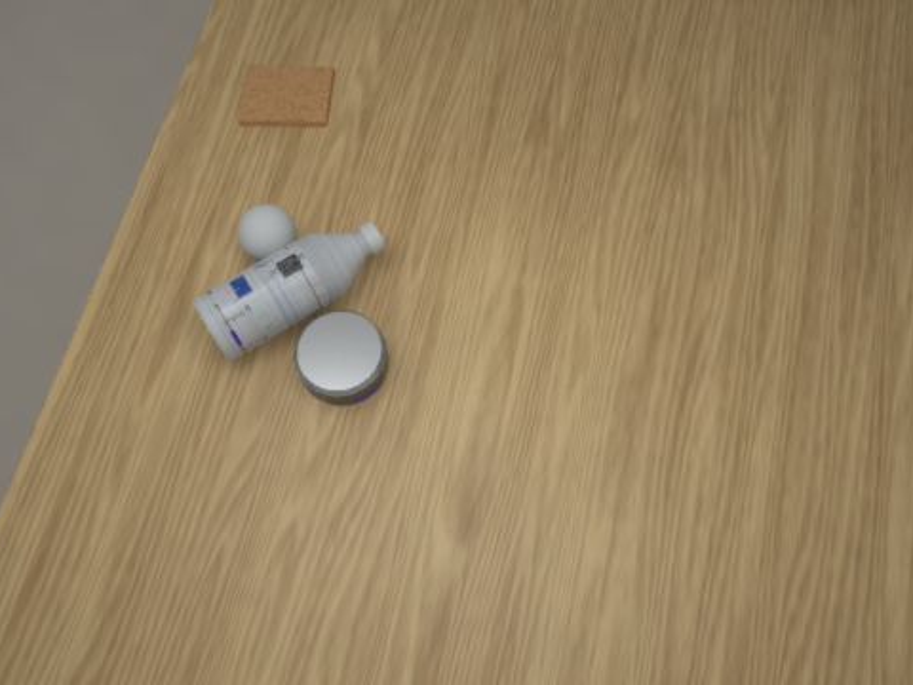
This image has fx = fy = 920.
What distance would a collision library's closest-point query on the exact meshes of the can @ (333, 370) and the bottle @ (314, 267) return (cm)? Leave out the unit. 0.8
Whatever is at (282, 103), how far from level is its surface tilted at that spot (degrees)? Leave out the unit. 0
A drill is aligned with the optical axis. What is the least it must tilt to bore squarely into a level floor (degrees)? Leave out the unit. 23
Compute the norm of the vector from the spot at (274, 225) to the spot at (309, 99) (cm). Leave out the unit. 18.1
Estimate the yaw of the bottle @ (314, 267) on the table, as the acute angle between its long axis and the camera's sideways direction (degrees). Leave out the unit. 33
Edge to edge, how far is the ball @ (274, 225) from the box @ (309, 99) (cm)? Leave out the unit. 11.8
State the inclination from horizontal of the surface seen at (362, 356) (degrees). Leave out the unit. 0
